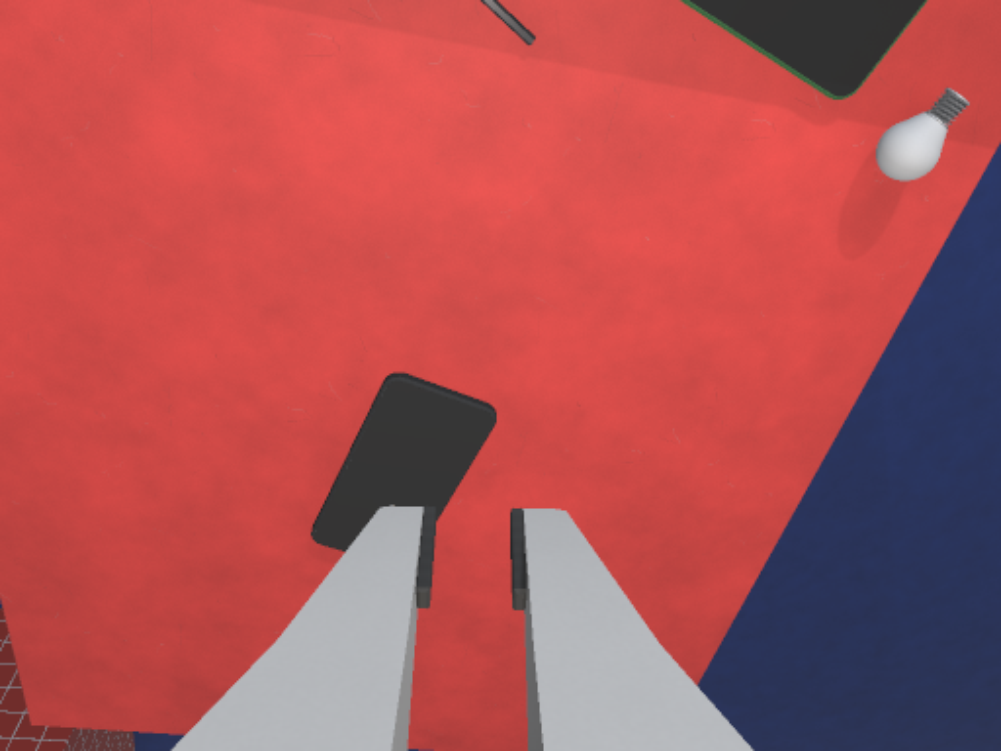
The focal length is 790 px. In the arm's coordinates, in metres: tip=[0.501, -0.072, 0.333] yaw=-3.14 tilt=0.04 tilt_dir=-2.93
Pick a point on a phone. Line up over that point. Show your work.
Phone: pixel (403, 456)
Going straight down, the gripper lands at: (461, 48)
Gap right in the image ≈ -0.034 m
Gap up in the image ≈ -0.240 m
Image right, in the arm's axes = (cos(yaw), sin(yaw)) = (cos(-3.14), sin(-3.14)) = (-1.000, -0.002)
Image up, in the arm's axes = (-sin(yaw), cos(yaw)) = (0.002, -1.000)
Move = gap right * image right + gap up * image up = -0.034 * (-1.000, -0.002) + (-0.240) * (0.002, -1.000) = (0.034, 0.240) m
Target = tip + move = (0.501, -0.072) + (0.034, 0.240) = (0.535, 0.168) m
Length of the move = sqrt(0.034^2 + 0.240^2) = 0.242 m
Lined up before the move (within 0.02 m)? 0.242 >= 0.02, so no
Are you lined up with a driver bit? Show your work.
Driver bit: pixel (511, 20)
Going straight down, the gripper lands at: (461, 48)
Gap right in the image ≈ 0.022 m
Gap up in the image ≈ 0.014 m
Image right, in the arm's axes = (cos(yaw), sin(yaw)) = (cos(-3.14), sin(-3.14)) = (-1.000, -0.002)
Image up, in the arm's axes = (-sin(yaw), cos(yaw)) = (0.002, -1.000)
Move = gap right * image right + gap up * image up = 0.022 * (-1.000, -0.002) + 0.014 * (0.002, -1.000) = (-0.022, -0.014) m
Target = tip + move = (0.501, -0.072) + (-0.022, -0.014) = (0.479, -0.086) m
Length of the move = sqrt((-0.022)^2 + (-0.014)^2) = 0.026 m
Lined up (within 0.02 m)? 0.026 >= 0.02, so no
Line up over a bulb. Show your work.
Bulb: pixel (917, 139)
Going straight down, the gripper lands at: (461, 48)
Gap right in the image ≈ 0.216 m
Gap up in the image ≈ -0.029 m
Image right, in the arm's axes = (cos(yaw), sin(yaw)) = (cos(-3.14), sin(-3.14)) = (-1.000, -0.002)
Image up, in the arm's axes = (-sin(yaw), cos(yaw)) = (0.002, -1.000)
Move = gap right * image right + gap up * image up = 0.216 * (-1.000, -0.002) + (-0.029) * (0.002, -1.000) = (-0.216, 0.029) m
Target = tip + move = (0.501, -0.072) + (-0.216, 0.029) = (0.285, -0.043) m
Length of the move = sqrt((-0.216)^2 + 0.029^2) = 0.218 m
Lined up before the move (within 0.02 m)? 0.218 >= 0.02, so no
